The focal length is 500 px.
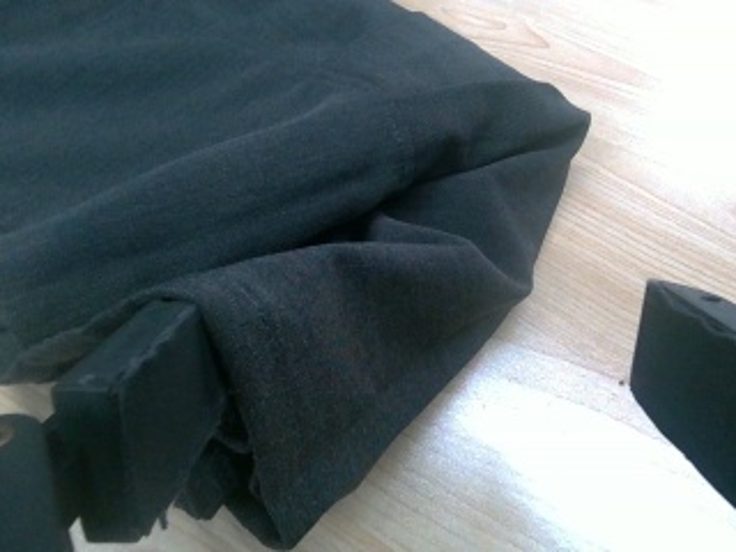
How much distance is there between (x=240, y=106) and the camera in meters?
0.194

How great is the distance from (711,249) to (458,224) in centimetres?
10.5

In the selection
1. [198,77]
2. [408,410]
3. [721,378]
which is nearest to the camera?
[721,378]

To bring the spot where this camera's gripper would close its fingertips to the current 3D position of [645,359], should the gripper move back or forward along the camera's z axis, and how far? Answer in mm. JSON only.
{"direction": "back", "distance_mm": 24}

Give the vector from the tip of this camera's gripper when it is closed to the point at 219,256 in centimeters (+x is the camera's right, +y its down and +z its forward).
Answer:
(-5.5, -1.2, 3.1)

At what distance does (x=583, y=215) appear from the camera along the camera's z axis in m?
0.202

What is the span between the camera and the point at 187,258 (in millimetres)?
139

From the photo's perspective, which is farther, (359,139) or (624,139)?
(624,139)

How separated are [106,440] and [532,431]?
14.0cm

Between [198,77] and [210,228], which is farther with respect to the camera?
[198,77]

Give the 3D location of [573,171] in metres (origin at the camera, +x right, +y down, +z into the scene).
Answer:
(0.089, -0.045, 0.213)

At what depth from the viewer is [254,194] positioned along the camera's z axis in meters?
0.145

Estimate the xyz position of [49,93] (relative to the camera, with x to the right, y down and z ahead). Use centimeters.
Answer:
(-13.4, -7.7, 21.3)

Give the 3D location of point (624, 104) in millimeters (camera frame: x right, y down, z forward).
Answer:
(120, -80, 228)

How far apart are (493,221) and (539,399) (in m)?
0.064

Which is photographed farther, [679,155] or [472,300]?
[679,155]

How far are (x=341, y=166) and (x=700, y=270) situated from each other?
0.143 metres

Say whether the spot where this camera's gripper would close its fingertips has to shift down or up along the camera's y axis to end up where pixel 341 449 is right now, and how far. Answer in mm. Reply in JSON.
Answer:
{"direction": "down", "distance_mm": 40}

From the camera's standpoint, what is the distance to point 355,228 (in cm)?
16.9

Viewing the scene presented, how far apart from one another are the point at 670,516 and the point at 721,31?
236 mm

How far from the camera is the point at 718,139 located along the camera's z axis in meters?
0.214

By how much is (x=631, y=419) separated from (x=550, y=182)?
93 mm

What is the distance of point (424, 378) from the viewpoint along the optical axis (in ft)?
0.532

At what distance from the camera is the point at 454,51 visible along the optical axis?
0.638 ft

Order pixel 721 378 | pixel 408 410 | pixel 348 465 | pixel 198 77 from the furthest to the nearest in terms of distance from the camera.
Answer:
pixel 198 77
pixel 408 410
pixel 348 465
pixel 721 378

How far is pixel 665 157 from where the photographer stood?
0.212 meters

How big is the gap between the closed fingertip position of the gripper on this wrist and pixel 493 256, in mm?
73
